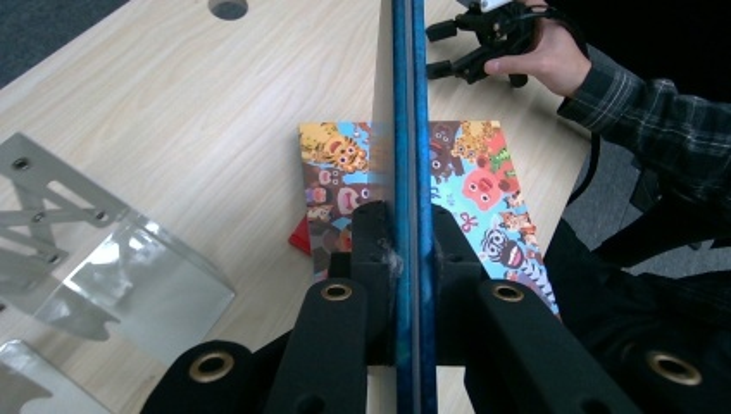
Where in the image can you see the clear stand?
[130, 278]

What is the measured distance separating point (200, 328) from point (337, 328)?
0.345m

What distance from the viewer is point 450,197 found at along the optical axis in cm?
42.4

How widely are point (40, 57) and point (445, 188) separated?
50.99 inches

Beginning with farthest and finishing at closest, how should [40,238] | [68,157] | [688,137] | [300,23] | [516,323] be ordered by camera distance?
[300,23], [688,137], [68,157], [40,238], [516,323]

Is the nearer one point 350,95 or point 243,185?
point 243,185

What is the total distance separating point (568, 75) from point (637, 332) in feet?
1.063

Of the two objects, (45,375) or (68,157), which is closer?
(45,375)

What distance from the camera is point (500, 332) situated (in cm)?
6.2

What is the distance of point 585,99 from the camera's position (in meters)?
0.448

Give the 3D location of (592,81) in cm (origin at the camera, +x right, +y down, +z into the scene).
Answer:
(26.8, -14.8, 43.9)

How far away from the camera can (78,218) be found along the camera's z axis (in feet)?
1.036

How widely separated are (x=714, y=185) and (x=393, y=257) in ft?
1.709

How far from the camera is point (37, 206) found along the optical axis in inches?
10.60

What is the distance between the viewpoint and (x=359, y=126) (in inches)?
17.04

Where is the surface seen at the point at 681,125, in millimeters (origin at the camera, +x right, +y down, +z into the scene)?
(354, -92, 415)

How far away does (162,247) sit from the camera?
1.221ft

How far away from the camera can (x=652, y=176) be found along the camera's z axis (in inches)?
55.25
